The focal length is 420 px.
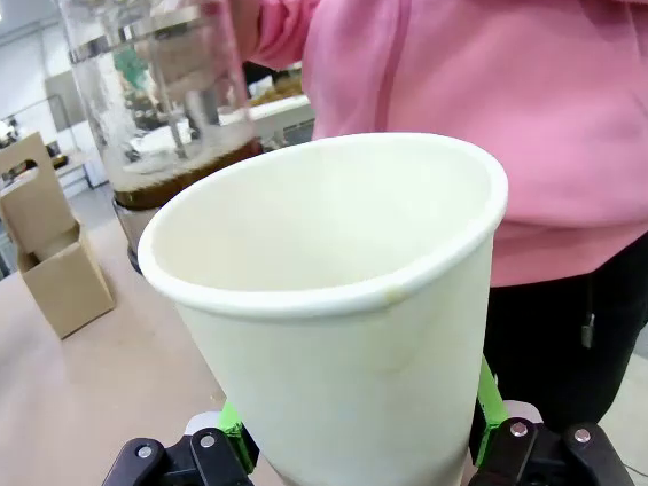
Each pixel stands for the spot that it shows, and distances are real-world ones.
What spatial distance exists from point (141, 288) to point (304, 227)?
41.0cm

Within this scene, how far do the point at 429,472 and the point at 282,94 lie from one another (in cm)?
191.2

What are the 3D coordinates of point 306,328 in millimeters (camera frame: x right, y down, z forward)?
(-3, 13, 63)

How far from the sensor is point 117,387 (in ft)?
1.053

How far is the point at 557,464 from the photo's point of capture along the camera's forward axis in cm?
7.8

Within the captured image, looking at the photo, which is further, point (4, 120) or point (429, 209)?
point (4, 120)

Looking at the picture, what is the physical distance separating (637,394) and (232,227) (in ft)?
4.698

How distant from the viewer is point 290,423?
3.15 inches

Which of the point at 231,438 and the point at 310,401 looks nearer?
the point at 310,401

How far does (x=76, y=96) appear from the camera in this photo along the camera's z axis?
16.289ft

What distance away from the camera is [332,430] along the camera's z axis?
3.09 inches

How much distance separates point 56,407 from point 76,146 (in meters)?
6.105

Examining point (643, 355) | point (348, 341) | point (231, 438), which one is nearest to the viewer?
point (348, 341)

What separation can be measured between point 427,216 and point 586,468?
7.8cm

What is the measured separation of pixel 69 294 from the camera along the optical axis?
40.9 centimetres

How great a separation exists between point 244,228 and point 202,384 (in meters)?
0.233

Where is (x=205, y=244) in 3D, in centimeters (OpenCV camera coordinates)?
(-3.1, 0.0, 10.8)

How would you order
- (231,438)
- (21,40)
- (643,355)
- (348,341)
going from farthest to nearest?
(21,40)
(643,355)
(231,438)
(348,341)

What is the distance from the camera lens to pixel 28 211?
1.399ft

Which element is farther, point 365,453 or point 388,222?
point 388,222

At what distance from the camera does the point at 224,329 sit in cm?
6.8

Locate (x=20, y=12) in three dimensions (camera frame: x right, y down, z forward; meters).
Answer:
(-4.062, -3.136, 3.843)

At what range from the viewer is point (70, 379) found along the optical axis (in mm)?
343
